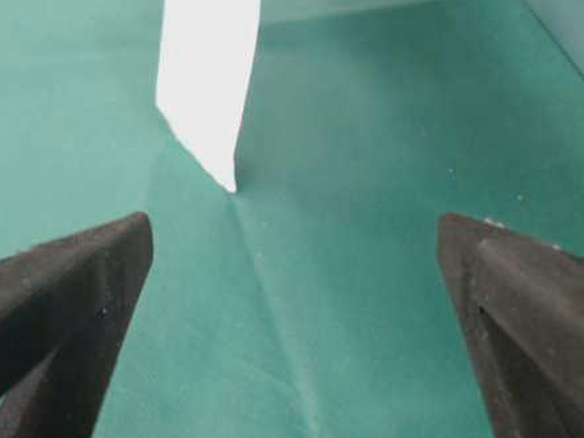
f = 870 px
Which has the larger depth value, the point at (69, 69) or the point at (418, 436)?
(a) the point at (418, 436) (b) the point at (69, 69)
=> (b)
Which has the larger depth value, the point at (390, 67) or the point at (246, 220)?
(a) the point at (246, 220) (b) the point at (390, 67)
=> (b)
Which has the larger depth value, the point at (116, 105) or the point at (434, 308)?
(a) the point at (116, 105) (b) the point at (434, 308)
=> (a)
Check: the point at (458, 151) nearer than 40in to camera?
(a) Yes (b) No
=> (a)
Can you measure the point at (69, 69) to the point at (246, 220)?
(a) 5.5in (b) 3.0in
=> (a)
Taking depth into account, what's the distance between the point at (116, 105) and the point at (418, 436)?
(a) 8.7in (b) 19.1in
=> (a)
